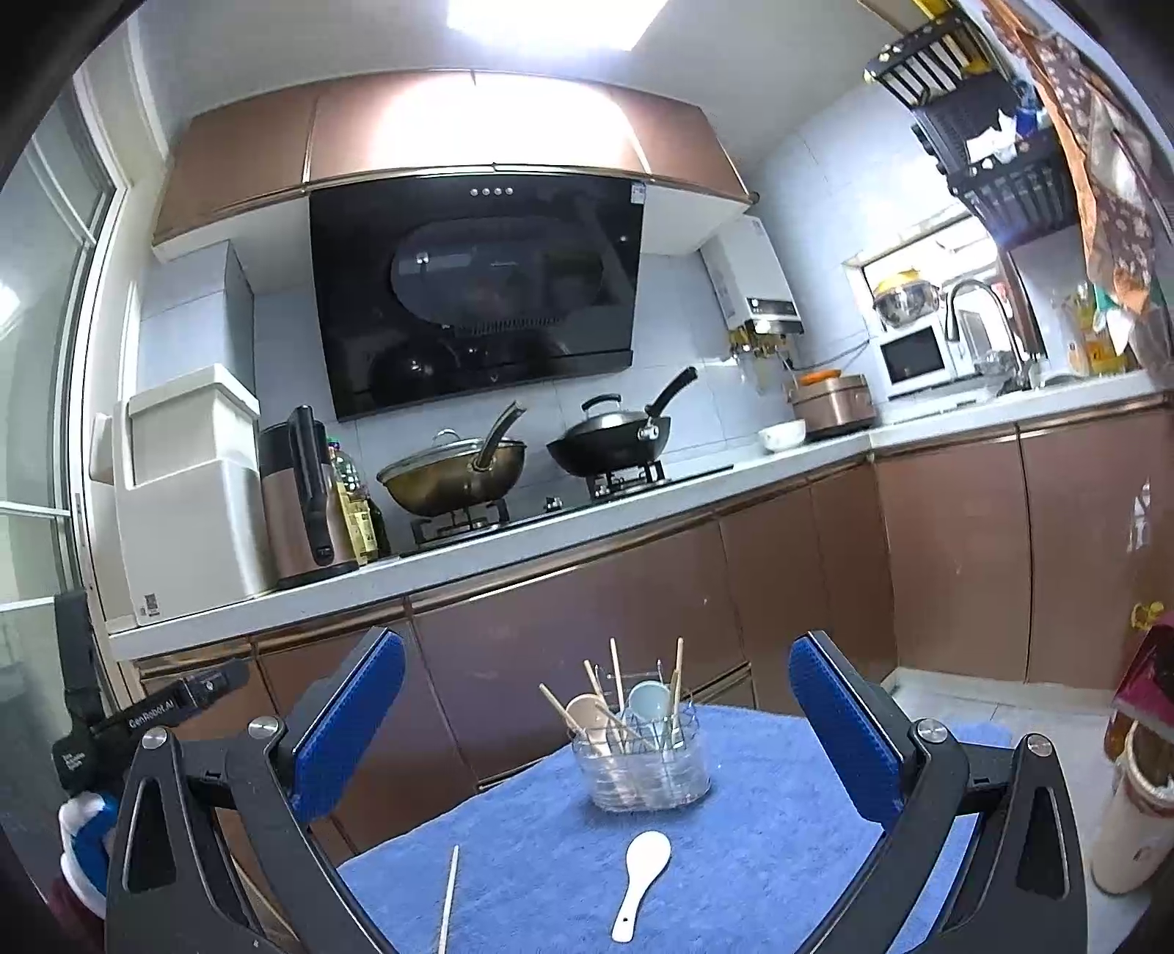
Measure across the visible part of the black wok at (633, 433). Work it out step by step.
Physical size ≈ 14.2 cm
Opposite edges: (622, 410), (648, 464)
Size in pixels = √((648 - 622)² + (464 - 410)²) = 60 px
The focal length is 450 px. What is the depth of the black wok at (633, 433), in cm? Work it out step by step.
Depth = focal length · physical size / size in pixels = 450 · 14.2 / 60 = 106.5 cm
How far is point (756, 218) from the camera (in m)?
1.602
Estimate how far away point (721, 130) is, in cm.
137.2
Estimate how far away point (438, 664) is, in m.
0.606
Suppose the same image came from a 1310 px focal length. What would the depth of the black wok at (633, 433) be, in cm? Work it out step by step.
Depth = focal length · physical size / size in pixels = 1310 · 14.2 / 60 = 310.0 cm
